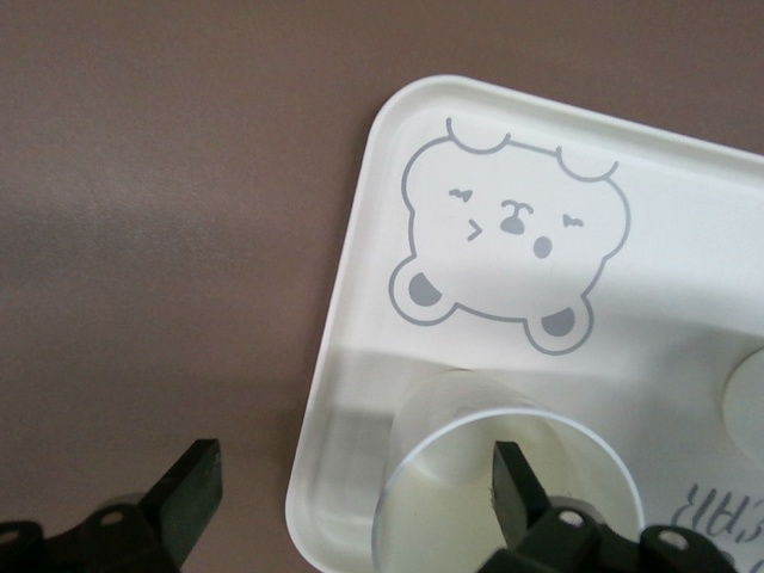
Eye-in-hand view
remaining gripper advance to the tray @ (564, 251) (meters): 0.05
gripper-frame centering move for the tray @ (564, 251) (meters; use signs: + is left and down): [-0.09, -0.08]
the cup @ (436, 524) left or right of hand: right
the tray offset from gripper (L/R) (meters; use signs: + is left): -0.09
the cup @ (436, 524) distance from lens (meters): 0.19
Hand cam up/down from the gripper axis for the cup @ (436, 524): down
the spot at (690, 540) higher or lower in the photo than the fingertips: lower
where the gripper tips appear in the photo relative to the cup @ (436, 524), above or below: above
